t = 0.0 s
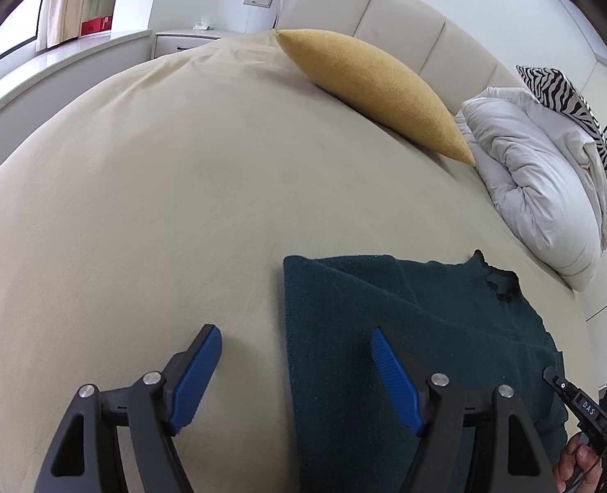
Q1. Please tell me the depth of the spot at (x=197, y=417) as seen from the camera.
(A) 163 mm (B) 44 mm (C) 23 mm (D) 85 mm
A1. D

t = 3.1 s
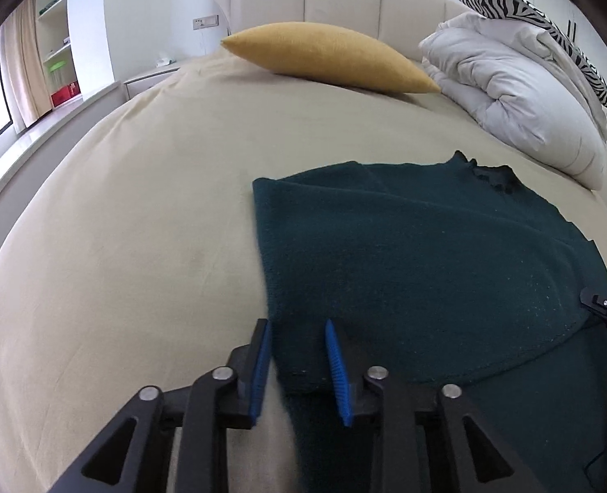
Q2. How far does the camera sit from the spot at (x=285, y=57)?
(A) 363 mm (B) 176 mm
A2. A

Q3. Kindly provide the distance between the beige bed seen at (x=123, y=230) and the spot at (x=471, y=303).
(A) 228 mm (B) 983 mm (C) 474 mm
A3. A

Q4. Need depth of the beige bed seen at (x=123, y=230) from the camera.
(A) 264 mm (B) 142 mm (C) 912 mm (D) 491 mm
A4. B

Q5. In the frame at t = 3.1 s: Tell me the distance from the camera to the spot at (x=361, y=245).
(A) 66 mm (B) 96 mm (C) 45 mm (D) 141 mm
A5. D

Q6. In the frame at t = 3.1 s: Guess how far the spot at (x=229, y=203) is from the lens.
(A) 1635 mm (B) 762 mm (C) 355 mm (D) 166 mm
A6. D

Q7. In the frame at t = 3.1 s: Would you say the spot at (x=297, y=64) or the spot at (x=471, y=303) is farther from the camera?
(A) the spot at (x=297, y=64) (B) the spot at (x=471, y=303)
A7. A

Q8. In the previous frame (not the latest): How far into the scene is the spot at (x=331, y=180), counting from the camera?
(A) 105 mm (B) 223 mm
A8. B

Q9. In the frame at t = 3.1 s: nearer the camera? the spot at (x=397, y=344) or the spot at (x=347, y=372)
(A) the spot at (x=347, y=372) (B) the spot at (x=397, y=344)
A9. A

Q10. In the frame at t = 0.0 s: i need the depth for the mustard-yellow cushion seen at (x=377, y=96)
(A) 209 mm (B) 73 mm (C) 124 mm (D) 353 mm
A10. D

